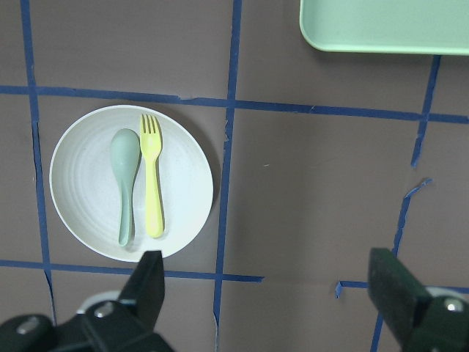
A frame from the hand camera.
**Would the tray at pixel (355, 26) be on the right or left hand side of a person facing the camera head-on?
[1] left
[2] right**
1

**From which side should air be blown at the tray at pixel (355, 26) to move it toward the photo's middle, left or right?
[1] right
[2] left**
1

